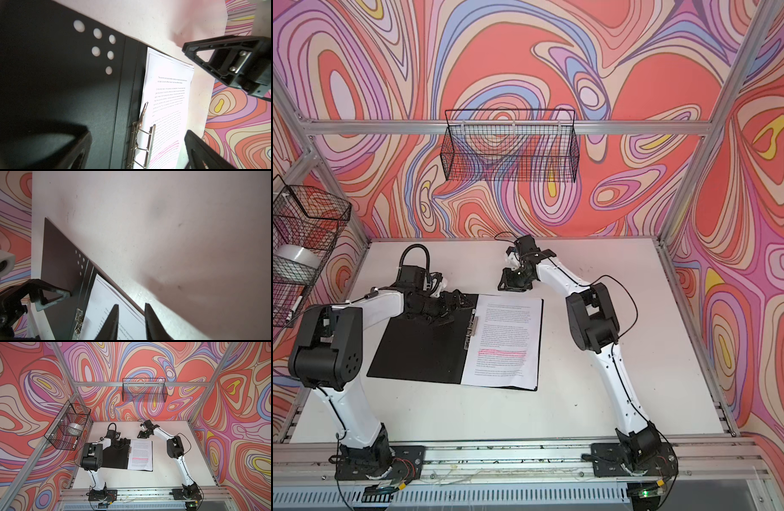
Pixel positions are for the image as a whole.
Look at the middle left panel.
Prompt: Is the camera closer to the point at column 24, row 318 than to the point at column 113, row 244?
Response: No.

Prompt: How far from the camera would you say the files at pixel column 102, row 302 is (mm)? Just the number.
Response: 155

Prompt: Compute the depth of the point at column 81, row 294 in camera coordinates. Answer in mm. Just the number.
Response: 192

